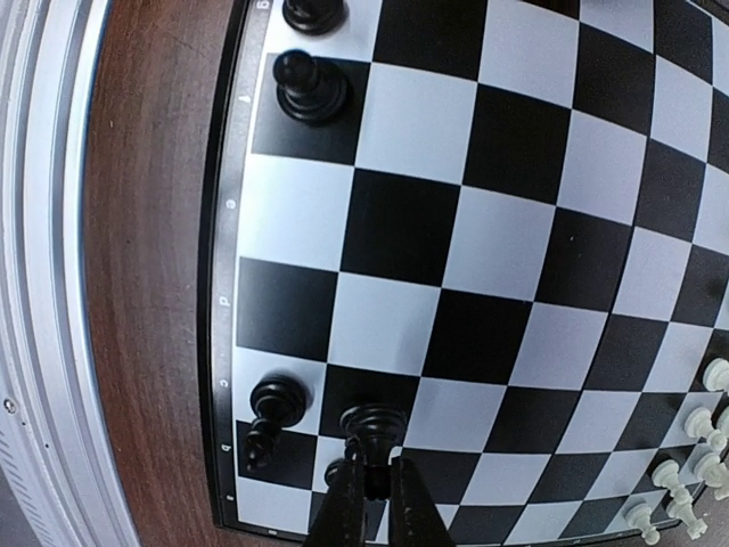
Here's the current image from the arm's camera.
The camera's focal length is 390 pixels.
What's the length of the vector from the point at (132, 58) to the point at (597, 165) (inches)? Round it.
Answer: Close to 7 in.
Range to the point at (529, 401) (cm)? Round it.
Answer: Its depth is about 13 cm.
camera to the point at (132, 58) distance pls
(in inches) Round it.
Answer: I'd say 4 in.
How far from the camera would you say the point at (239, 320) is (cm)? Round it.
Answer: I'd say 12 cm.
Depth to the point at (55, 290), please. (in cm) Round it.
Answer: Depth: 14 cm.
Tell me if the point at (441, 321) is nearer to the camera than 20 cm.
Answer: yes
